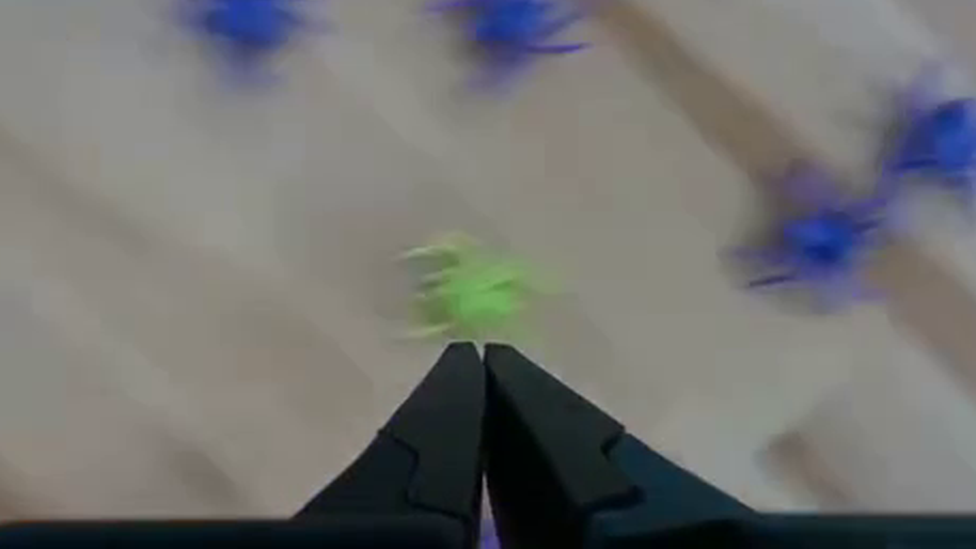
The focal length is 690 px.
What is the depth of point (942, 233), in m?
0.144
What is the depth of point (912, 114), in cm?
14.1
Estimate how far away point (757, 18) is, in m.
0.141
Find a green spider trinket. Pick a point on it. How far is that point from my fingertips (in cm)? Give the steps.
Where the fingertips would meet: at (488, 371), depth ≈ 10.9 cm
Green spider trinket: at (468, 289), depth ≈ 15.7 cm
Forward = object depth − fingertip depth = 15.7 − 10.9 = 4.8 cm
Right of the fingertips ≈ 0.0 cm
Down from the fingertips ≈ -1.0 cm
Distance = √(forward² + right² + down²) = √(4.8² + 0.0² + (-1.0)²) = 4.9 cm
